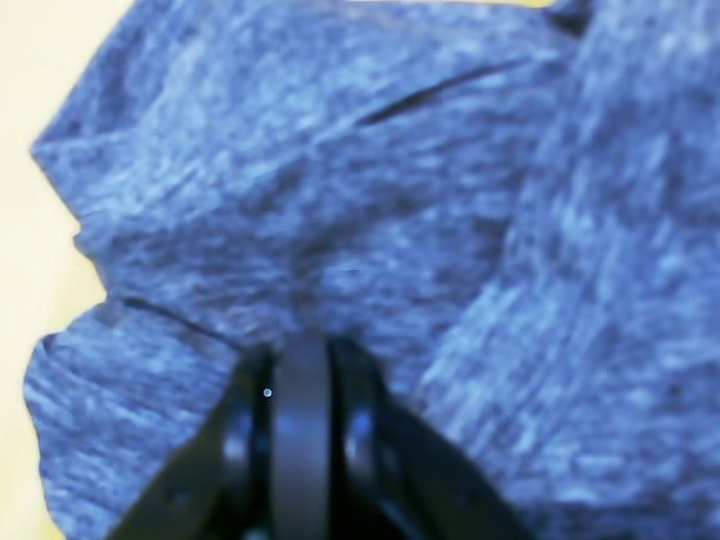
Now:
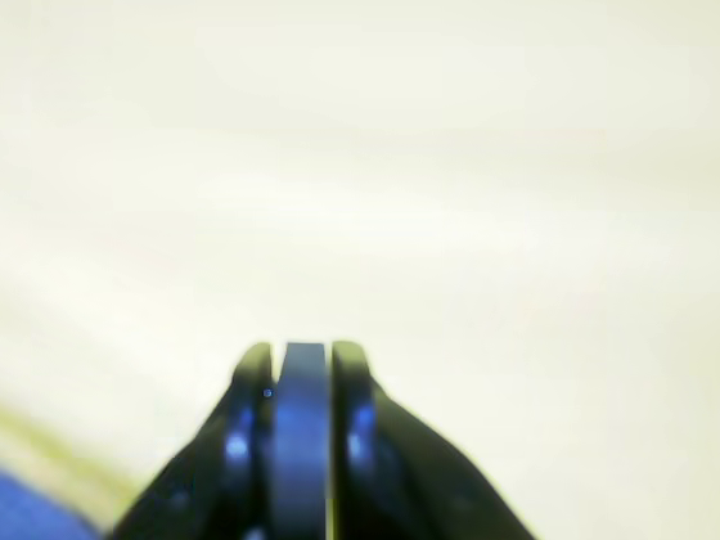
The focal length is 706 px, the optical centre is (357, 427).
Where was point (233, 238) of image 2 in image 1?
out of view
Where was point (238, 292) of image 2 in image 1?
out of view
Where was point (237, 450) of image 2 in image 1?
on the gripper
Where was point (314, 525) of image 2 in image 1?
moved
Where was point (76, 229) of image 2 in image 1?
out of view
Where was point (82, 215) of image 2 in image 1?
out of view
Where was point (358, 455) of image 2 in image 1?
on the gripper
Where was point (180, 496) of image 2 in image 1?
on the gripper
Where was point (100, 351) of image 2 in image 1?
out of view
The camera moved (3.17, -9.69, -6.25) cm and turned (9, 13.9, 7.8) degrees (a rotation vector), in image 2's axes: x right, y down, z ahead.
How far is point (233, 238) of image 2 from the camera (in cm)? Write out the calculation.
In image 1: out of view, so can't triangulate
Depth by eye ≈ 19.3 cm
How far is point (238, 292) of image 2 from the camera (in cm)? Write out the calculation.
In image 1: out of view, so can't triangulate
Depth by eye ≈ 19.1 cm
